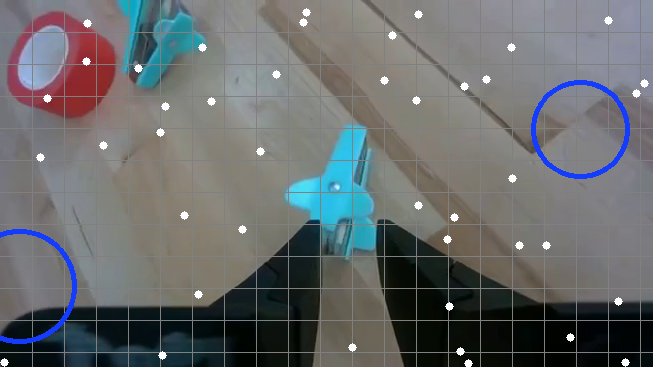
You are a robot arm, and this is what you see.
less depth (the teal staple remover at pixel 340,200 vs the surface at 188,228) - the teal staple remover at pixel 340,200
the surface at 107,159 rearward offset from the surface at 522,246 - 8 centimetres
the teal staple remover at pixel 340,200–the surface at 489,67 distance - 9 centimetres
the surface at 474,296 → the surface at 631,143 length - 11 centimetres
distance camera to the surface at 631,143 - 12 centimetres
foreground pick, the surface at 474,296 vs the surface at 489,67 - the surface at 474,296
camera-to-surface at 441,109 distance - 15 centimetres
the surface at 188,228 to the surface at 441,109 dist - 14 centimetres
